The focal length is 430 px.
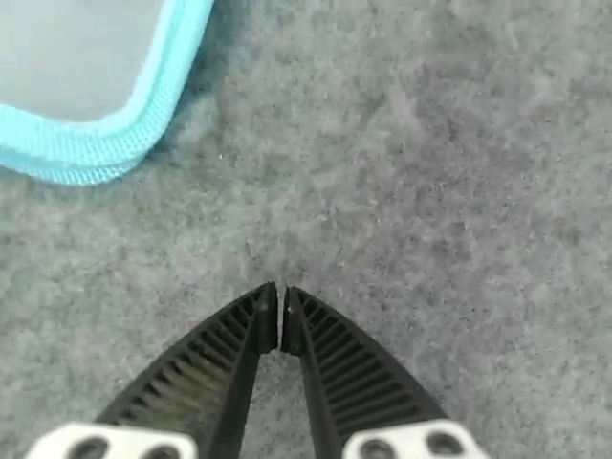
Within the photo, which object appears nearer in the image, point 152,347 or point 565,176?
point 152,347

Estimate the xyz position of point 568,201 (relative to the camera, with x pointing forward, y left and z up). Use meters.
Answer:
(0.154, -0.090, 0.010)

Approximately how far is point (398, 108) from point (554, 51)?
6.5 centimetres

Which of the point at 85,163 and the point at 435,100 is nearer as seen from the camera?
the point at 85,163

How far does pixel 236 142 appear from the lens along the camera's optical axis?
137mm

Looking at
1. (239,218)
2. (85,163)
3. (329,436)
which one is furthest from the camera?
(239,218)

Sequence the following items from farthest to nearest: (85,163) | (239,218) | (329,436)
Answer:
(239,218) → (85,163) → (329,436)

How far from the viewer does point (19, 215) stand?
125 mm

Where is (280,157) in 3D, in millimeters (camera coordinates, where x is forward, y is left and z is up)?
(139, 11, 23)

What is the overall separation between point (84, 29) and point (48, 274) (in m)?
0.07

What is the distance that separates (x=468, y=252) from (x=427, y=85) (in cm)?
5.9

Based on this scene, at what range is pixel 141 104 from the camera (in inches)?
4.72

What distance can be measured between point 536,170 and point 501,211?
0.02 m

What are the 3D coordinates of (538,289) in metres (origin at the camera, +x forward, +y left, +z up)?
(0.151, -0.078, -0.021)

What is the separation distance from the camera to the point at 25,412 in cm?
12.3

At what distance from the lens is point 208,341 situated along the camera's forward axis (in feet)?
0.33

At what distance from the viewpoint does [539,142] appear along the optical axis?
0.504ft

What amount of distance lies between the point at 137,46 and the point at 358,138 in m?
0.07

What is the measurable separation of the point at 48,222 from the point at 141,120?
42 mm

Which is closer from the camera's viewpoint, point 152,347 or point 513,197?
point 152,347

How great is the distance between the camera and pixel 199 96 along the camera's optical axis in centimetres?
13.6

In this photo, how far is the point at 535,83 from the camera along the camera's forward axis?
0.15 metres

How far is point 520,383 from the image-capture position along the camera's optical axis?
14.7cm
